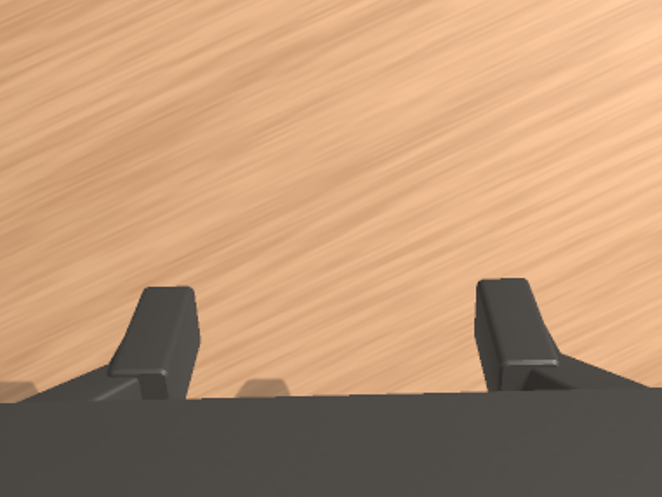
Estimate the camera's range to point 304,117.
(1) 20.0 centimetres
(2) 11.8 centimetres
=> 1
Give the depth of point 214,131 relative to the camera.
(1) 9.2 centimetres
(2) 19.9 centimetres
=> 2
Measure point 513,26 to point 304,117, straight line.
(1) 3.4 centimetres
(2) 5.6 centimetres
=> 2
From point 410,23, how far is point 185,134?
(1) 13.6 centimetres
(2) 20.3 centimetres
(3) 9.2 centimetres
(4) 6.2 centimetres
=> 4
